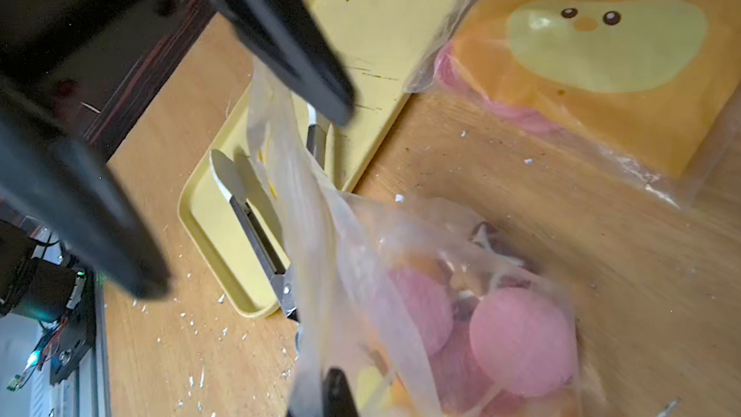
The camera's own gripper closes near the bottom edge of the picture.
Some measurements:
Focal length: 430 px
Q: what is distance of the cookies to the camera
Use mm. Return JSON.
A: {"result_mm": 176}
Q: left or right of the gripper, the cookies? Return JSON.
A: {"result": "right"}
